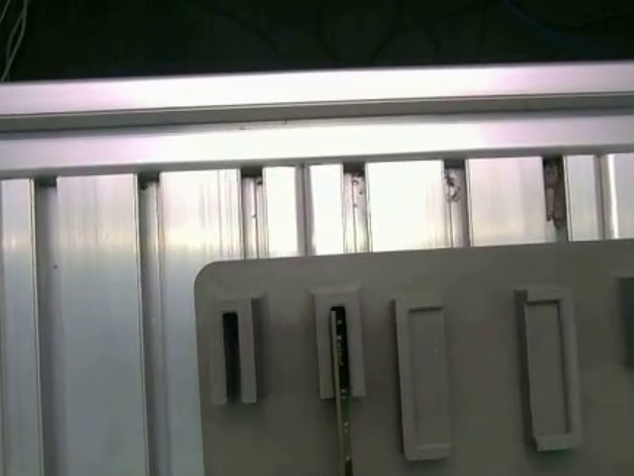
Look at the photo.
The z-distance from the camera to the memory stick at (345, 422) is 20 cm.
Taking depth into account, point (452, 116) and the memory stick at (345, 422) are 13 cm apart.
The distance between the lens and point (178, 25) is 111 cm.
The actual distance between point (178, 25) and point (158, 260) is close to 98 cm.
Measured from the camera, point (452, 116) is 23 cm away.
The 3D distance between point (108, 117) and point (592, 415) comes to 22 cm.
